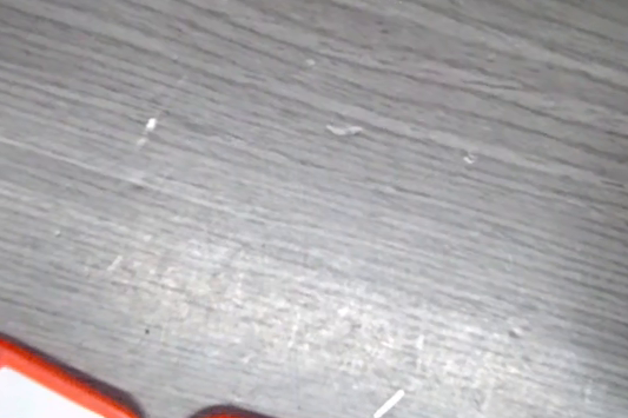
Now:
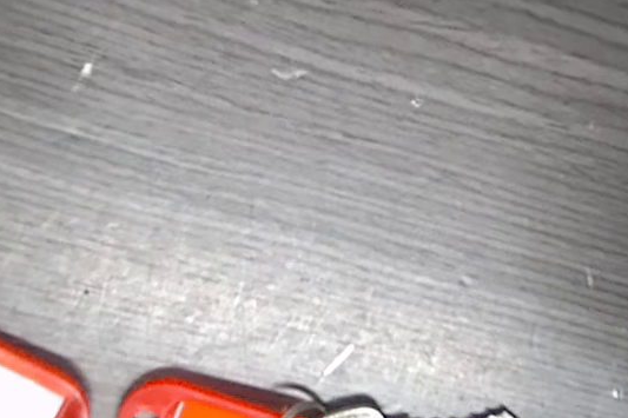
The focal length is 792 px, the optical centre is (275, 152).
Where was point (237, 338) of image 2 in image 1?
[290, 380]
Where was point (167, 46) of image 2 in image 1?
[227, 103]
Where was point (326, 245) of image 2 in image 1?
[378, 293]
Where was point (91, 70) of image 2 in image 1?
[155, 125]
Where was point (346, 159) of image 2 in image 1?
[399, 212]
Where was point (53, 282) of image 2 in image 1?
[116, 321]
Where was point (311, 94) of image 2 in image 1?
[365, 150]
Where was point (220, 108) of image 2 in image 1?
[277, 162]
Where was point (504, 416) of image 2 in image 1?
out of view
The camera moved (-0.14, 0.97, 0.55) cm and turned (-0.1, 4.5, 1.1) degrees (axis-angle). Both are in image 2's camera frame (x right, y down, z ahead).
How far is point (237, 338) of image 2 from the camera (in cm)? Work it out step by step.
Match in image 1: (290, 380)
Lens distortion: small, but non-square pixels can throw off triangulation
Depth by eye ≈ 16.9 cm
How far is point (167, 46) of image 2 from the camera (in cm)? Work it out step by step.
Match in image 1: (227, 103)
Lens distortion: small
Without the rotation = (227, 103) rotated by (0.1, -4.5, -1.1) degrees = (163, 103)
Disparity in y = 103 - 46 = 57 px
Pixels from centre = 103 - 152 = -49 px
Depth = (focal length × move down - pixels from centre × move ahead) / disparity = (792 × 0.97 - (-49) × 0.55) / 57 = (768.24 - (-26.95)) / 57 = 795.19 / 57 = 14.0 cm
